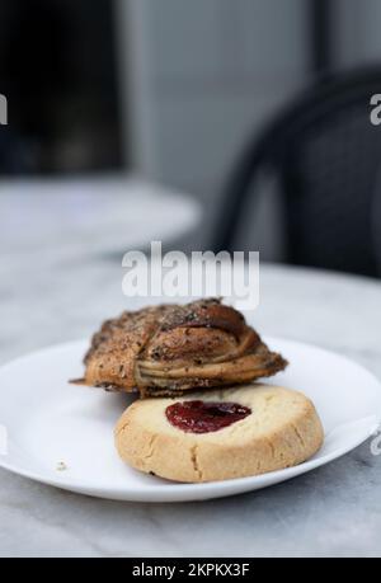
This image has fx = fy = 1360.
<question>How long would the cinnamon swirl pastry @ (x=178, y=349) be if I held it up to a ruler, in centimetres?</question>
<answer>8.7 cm or so.</answer>
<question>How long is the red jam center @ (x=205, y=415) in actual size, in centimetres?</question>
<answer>Roughly 3.6 cm at its longest.</answer>
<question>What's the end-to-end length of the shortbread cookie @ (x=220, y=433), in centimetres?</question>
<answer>close to 8.4 cm</answer>
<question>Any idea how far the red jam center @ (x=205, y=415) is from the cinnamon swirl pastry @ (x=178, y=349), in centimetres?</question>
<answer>Approximately 4.3 cm.</answer>
